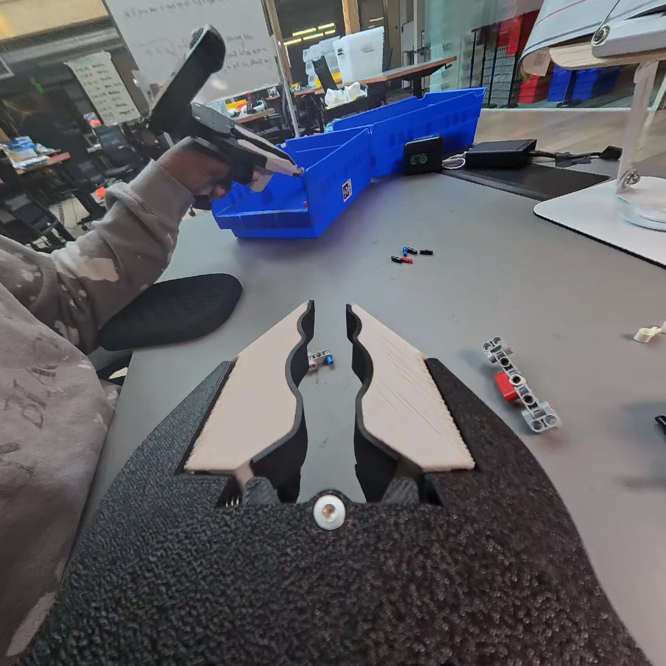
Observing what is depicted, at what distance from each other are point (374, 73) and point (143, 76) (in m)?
3.133

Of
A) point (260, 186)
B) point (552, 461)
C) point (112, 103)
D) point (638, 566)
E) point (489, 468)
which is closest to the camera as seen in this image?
point (489, 468)

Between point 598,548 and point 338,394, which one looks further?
point 338,394

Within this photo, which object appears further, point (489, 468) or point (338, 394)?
point (338, 394)

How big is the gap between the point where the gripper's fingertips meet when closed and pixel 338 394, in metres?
0.100

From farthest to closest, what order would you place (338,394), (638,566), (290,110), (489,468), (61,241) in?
(61,241), (290,110), (338,394), (638,566), (489,468)

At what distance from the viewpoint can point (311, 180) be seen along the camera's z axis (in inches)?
15.72

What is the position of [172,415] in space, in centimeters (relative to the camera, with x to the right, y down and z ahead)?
(-4.3, 2.2, 7.6)

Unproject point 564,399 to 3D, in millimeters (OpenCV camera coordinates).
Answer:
(156, 45, 188)

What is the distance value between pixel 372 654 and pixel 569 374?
0.758 ft

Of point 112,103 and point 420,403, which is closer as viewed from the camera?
point 420,403

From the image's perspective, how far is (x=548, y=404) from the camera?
0.188 meters

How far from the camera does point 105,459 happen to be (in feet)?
0.752

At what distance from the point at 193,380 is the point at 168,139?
2458 mm

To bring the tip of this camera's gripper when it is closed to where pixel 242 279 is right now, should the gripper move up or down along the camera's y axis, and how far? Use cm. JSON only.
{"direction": "up", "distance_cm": 6.4}

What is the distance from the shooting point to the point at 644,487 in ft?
0.481

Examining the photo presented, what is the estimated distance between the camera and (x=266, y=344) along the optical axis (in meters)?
0.102

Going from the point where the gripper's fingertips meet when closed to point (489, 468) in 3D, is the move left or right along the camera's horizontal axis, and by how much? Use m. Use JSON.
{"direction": "right", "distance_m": 0.036}

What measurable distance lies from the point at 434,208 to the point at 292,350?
44.6 centimetres

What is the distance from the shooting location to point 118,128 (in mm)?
4343

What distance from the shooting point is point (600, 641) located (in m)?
0.041

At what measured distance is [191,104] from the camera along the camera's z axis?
35.5 cm

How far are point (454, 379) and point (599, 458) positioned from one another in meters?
0.146

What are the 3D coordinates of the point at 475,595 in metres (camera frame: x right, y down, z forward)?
(0.021, 0.040, 0.042)

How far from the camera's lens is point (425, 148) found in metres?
0.557

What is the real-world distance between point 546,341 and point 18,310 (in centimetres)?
44.9

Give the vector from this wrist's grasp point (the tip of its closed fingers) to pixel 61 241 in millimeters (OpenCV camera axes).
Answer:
(-3222, -1069, 3160)
